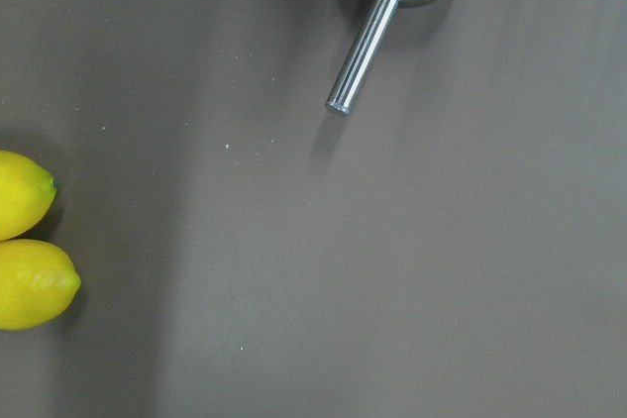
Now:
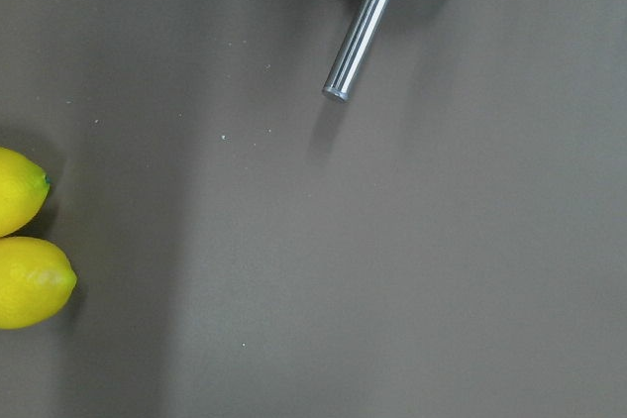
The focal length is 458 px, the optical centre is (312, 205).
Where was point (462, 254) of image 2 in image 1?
[454, 264]
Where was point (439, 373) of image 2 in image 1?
[430, 380]
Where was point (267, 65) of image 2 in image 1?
[271, 78]
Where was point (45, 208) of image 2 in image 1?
[51, 211]
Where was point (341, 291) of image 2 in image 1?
[337, 298]
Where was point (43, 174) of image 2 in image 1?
[51, 179]
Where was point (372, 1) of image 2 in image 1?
[373, 24]
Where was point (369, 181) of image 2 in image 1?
[367, 192]
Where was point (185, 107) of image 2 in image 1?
[191, 116]
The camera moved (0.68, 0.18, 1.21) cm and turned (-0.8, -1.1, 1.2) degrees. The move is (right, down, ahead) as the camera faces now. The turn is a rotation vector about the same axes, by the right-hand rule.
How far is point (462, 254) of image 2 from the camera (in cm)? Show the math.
Same point in image 1: (454, 264)
Lens distortion: small
Corrected for the turn = (454, 264) rotated by (0.8, 1.1, -1.2) degrees = (465, 255)
Parallax in x = 465 - 462 = 3 px, too small to triangulate
Depth by eye ≈ 39.2 cm
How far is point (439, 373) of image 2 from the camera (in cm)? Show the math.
Same point in image 1: (430, 380)
Lens distortion: small
Corrected for the turn = (430, 380) rotated by (0.8, 1.1, -1.2) degrees = (442, 371)
Parallax in x = 442 - 439 = 3 px, too small to triangulate
Depth by eye ≈ 40.8 cm
